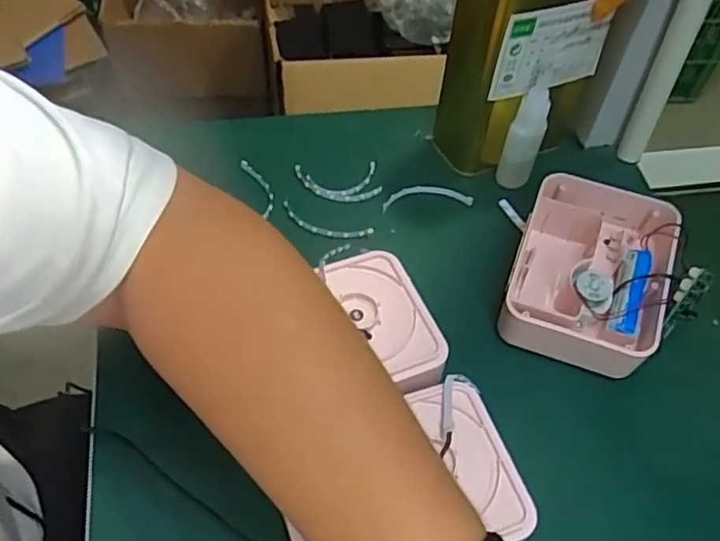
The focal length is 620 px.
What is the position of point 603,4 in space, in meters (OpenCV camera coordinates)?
(0.171, -0.182, 0.452)

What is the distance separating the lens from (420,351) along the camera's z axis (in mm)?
379

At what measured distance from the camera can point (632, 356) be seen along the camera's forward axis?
387 millimetres

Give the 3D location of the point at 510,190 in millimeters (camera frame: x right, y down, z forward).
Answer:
(128, -65, 532)

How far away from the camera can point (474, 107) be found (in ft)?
1.801

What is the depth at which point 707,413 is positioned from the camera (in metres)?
0.382

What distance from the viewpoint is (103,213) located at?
0.297 m

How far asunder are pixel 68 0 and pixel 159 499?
1.037 metres

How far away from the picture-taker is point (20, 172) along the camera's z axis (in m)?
0.267

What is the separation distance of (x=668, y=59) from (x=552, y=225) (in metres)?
0.157

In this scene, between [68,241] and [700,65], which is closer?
[68,241]

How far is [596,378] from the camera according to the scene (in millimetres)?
412

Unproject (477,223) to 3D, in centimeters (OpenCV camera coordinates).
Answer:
(9.6, -3.6, 51.0)

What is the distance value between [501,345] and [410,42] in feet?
3.821

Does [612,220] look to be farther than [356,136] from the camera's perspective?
No

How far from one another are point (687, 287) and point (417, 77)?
0.911 meters

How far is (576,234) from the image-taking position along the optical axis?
46.0 centimetres

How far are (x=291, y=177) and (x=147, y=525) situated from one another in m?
0.293

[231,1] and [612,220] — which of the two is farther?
[231,1]

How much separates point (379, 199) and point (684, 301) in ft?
0.770

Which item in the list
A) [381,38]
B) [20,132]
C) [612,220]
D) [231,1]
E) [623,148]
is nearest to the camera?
[20,132]

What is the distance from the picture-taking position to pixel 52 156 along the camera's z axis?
27.9cm

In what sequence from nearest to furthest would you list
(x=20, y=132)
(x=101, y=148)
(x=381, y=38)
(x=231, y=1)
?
(x=20, y=132) → (x=101, y=148) → (x=381, y=38) → (x=231, y=1)
